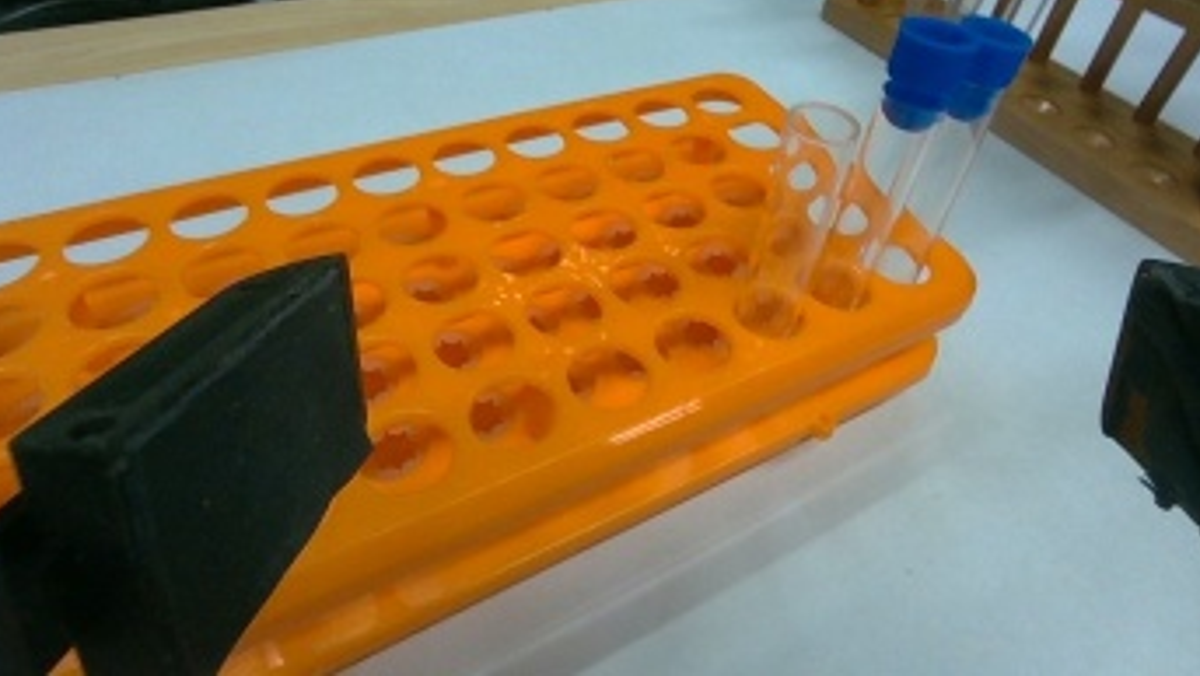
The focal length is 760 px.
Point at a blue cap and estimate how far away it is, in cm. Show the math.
Pixel: (1002, 43)
Opposite edges: (983, 114), (999, 17)
Span in the image = sqrt((999 - 983)**2 + (114 - 17)**2) = 98 px
Real span ~ 2.1 cm
Depth = focal length * real span / span in the image = 760 * 2.1 / 98 = 16.3 cm
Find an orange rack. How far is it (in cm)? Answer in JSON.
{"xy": [575, 390], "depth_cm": 17.2}
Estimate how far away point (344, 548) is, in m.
0.134
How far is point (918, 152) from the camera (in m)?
0.167
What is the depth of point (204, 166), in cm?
28.1
